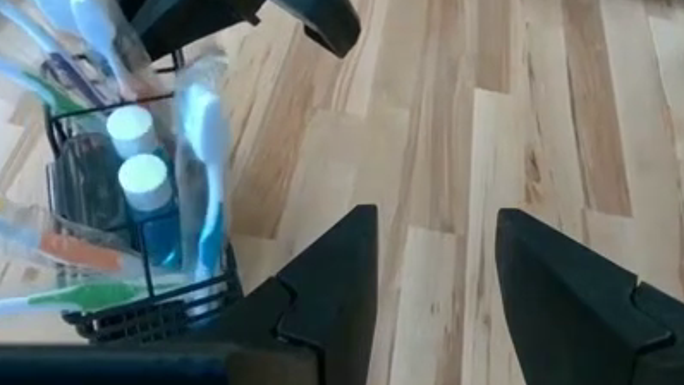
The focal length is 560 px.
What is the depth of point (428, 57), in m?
0.50
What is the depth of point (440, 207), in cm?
41.1
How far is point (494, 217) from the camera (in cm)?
41.4
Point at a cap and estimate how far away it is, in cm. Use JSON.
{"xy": [141, 174], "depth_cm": 27.5}
